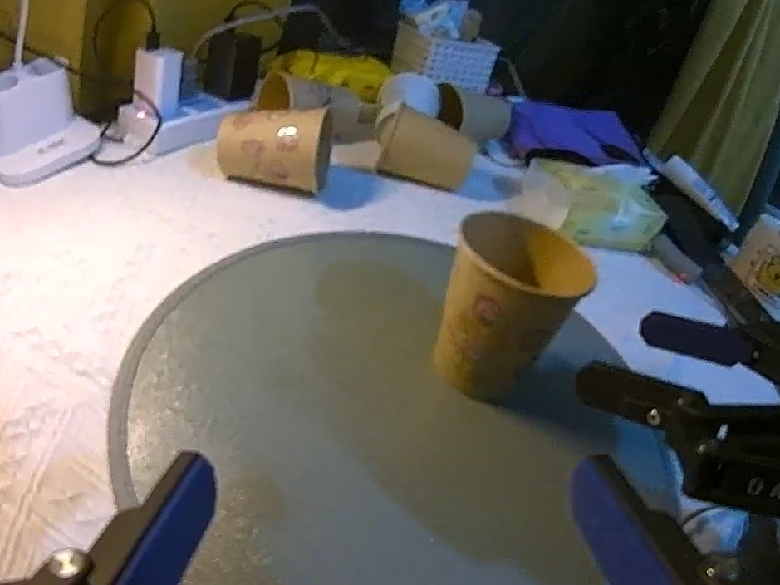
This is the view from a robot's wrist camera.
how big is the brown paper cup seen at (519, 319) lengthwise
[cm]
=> It's about 10.0 centimetres long.
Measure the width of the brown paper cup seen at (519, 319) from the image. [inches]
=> 2.3 inches
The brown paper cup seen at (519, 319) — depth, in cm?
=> The camera is 23.4 centimetres from the brown paper cup seen at (519, 319).
